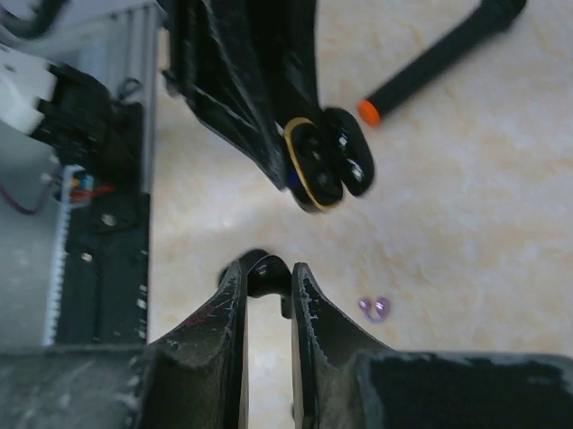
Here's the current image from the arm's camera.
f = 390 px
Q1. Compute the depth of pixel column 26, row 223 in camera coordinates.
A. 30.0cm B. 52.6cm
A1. B

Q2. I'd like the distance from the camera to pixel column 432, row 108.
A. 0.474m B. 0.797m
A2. A

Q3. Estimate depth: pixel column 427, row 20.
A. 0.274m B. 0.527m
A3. B

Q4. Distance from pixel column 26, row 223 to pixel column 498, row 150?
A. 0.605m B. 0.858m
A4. A

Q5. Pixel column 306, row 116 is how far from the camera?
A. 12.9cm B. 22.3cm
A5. B

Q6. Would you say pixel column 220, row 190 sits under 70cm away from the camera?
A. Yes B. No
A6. A

